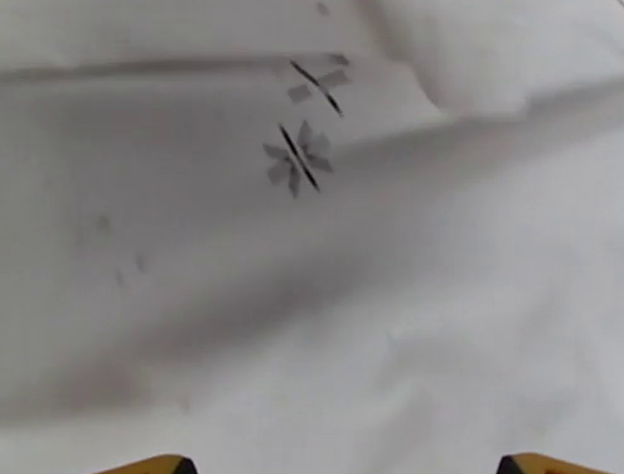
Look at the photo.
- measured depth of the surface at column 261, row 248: 12.9 cm
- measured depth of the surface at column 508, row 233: 15.7 cm
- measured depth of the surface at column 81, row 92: 11.1 cm
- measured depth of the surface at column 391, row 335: 14.4 cm
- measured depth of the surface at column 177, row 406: 12.4 cm
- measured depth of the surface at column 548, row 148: 16.2 cm
